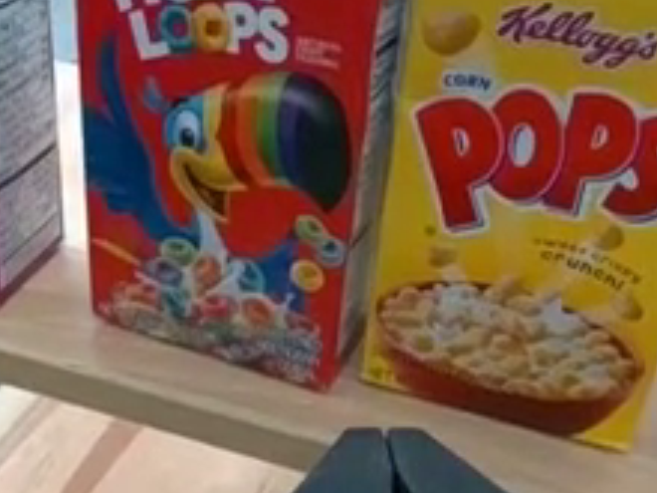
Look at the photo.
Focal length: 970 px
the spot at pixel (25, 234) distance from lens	27.7 cm
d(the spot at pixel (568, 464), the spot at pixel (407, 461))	16.1 cm
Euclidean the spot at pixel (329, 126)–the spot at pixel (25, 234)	10.7 cm
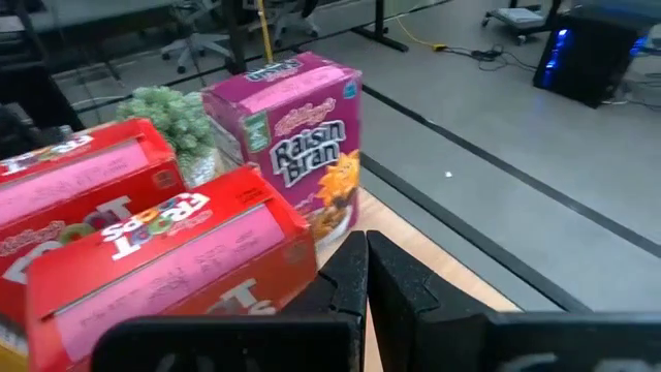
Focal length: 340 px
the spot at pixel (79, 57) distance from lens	273.1 cm
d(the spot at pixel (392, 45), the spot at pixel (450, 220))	204.4 cm
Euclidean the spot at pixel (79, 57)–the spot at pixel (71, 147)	345.3 cm
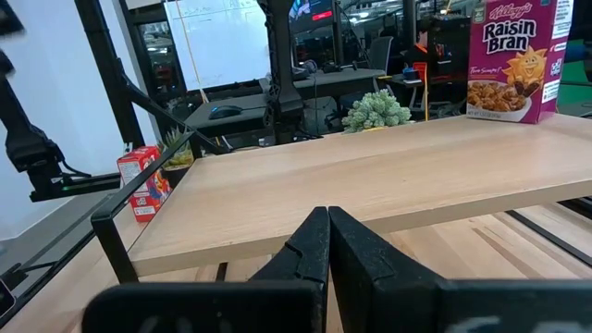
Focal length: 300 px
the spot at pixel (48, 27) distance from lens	231.0 cm
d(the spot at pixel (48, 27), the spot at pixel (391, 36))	348.0 cm
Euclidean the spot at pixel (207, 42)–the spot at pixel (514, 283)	339.2 cm
